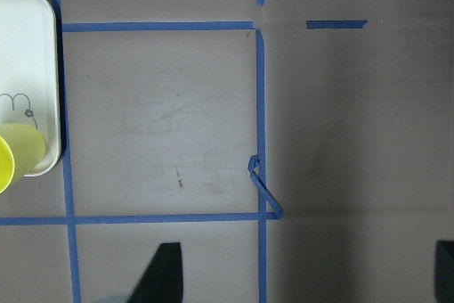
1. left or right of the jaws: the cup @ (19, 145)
left
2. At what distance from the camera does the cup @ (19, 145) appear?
438 mm
